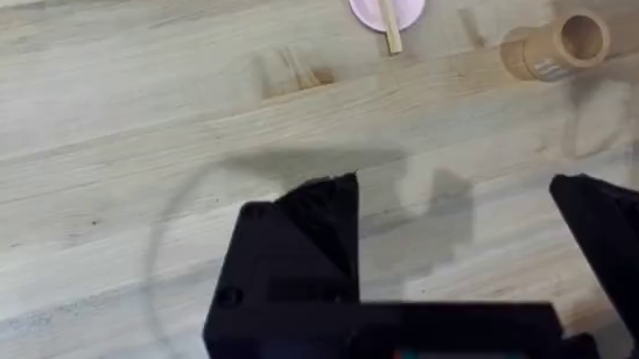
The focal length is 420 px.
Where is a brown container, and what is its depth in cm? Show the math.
Pixel: (557, 47)
Edge pixels: (554, 21), (579, 72)
Apparent size = sqrt((579 - 554)^2 + (72 - 21)^2) = 57 px
Real size: about 5.5 cm
Distance from the camera = focal length * real size / apparent size = 420 * 5.5 / 57 = 40.5 cm
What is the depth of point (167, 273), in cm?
39.2
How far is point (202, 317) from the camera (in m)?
0.392
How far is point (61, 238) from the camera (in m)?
0.382
